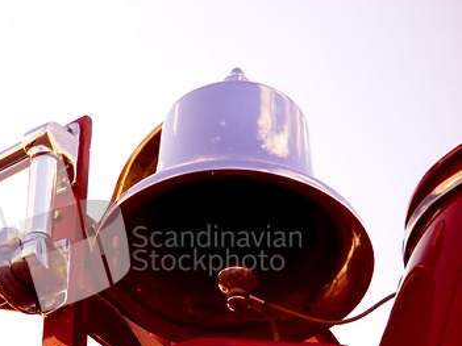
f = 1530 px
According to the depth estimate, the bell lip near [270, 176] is 1.57 metres from the camera.
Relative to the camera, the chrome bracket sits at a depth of 1.60 metres.
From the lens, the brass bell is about 1.74 metres away.
